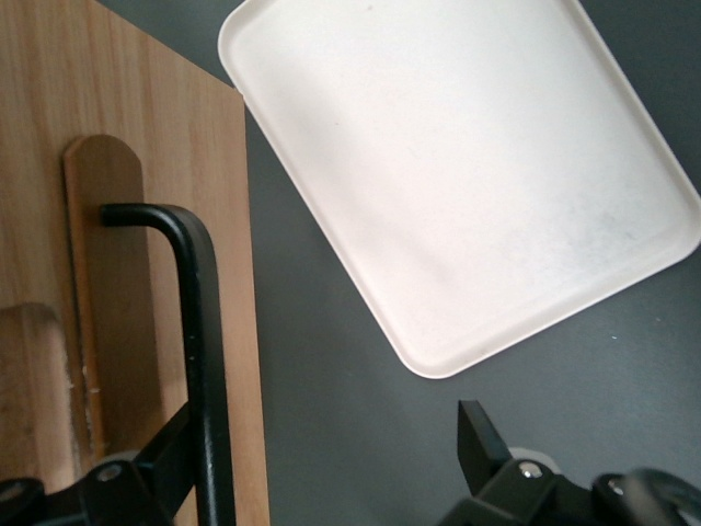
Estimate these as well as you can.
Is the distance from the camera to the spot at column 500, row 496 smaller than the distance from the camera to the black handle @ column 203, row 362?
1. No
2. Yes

2.

